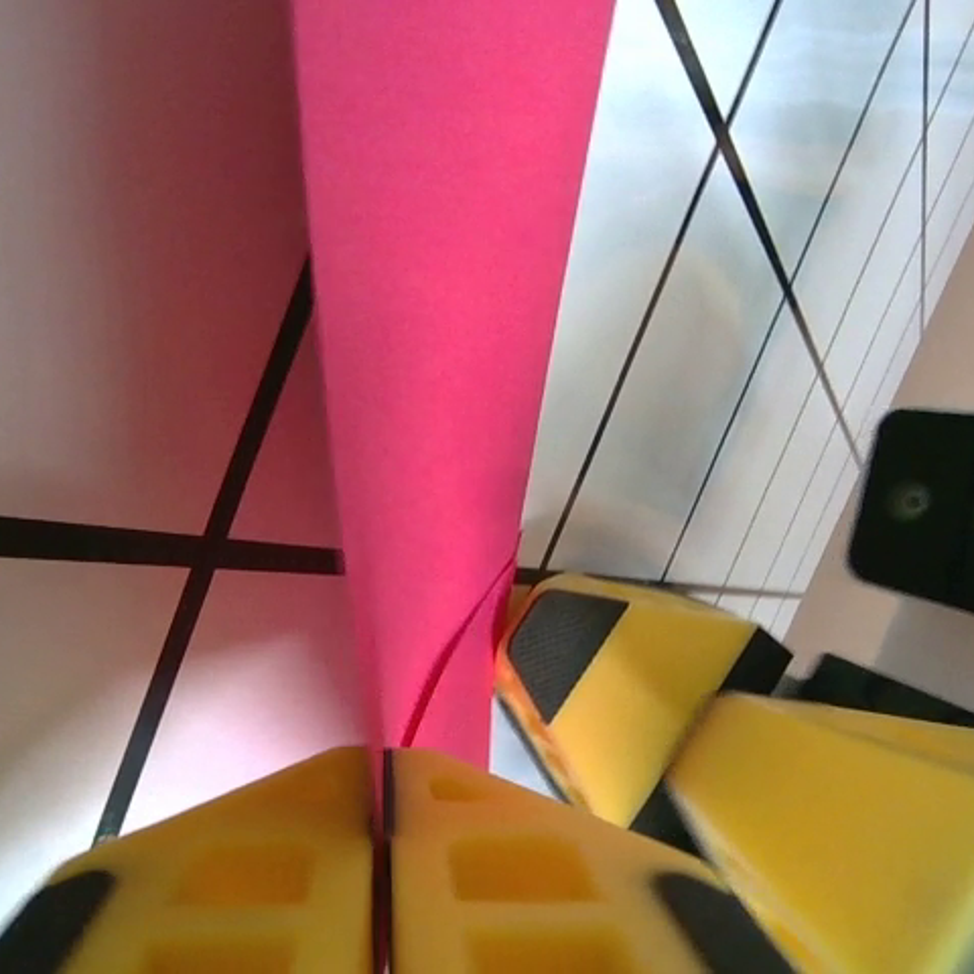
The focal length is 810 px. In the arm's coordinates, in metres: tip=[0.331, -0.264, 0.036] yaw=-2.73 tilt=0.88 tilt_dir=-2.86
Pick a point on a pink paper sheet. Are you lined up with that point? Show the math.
Pink paper sheet: pixel (445, 106)
Spot straight below the gripper: (234, 680)
Offset right in the image ≈ 0.035 m
Offset up in the image ≈ 0.068 m
Image right, in the arm's axes = (cos(yaw), sin(yaw)) = (cos(-2.73), sin(-2.73)) = (-0.916, -0.400)
Image up, in the arm's axes = (-sin(yaw), cos(yaw)) = (0.400, -0.916)
Move = offset right × image right + offset up × image up = 0.035 × (-0.916, -0.400) + 0.068 × (0.400, -0.916) = (-0.005, -0.076) m
New position = tip + move = (0.331, -0.264) + (-0.005, -0.076) = (0.326, -0.340) m
Distance to move = √((-0.005)² + (-0.076)²) = 0.076 m
Lined up (within 0.02 m)? 0.076 ≥ 0.02, so no
